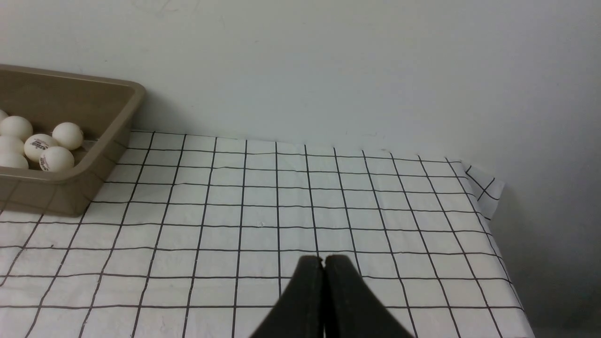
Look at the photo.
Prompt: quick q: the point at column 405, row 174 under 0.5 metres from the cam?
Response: Nope.

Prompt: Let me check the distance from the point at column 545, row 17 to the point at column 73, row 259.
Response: Roughly 0.655 metres.

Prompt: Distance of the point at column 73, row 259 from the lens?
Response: Roughly 0.476 metres.

